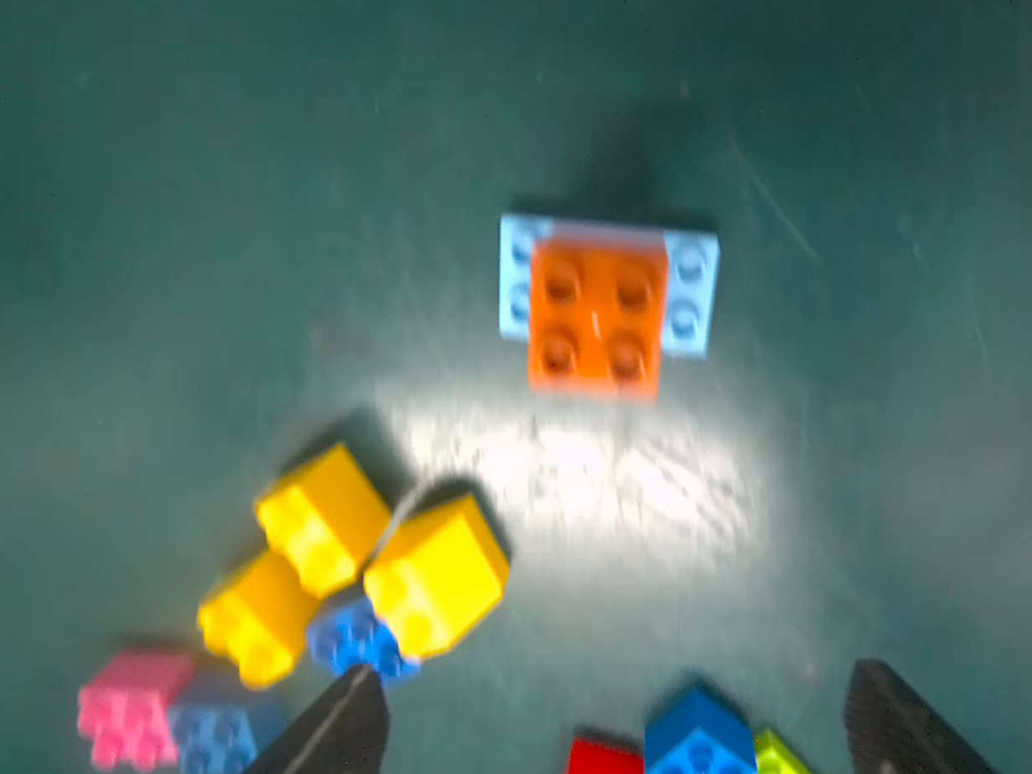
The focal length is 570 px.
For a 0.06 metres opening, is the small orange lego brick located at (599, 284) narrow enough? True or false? True
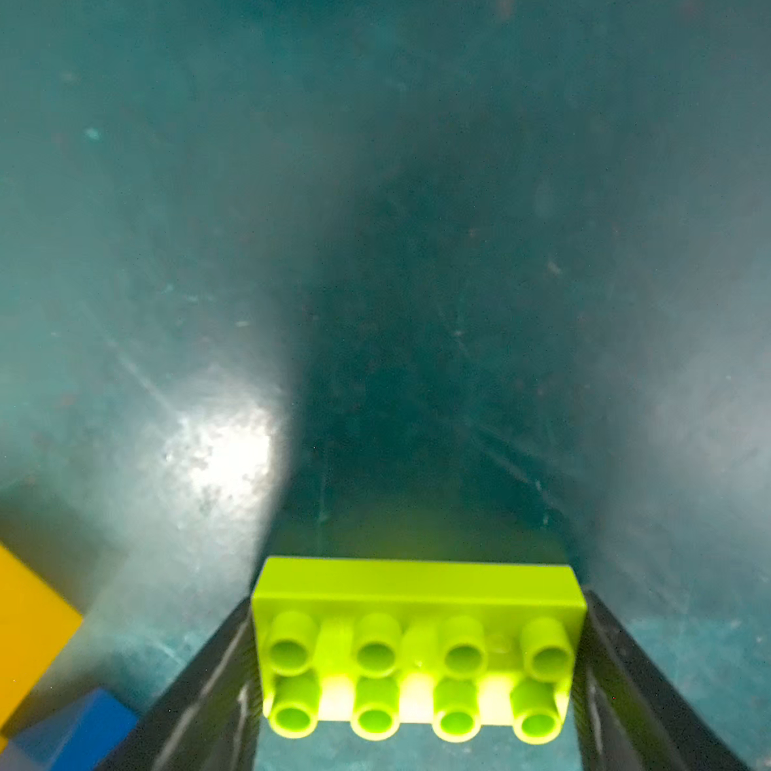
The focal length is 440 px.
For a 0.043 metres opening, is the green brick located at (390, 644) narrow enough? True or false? True
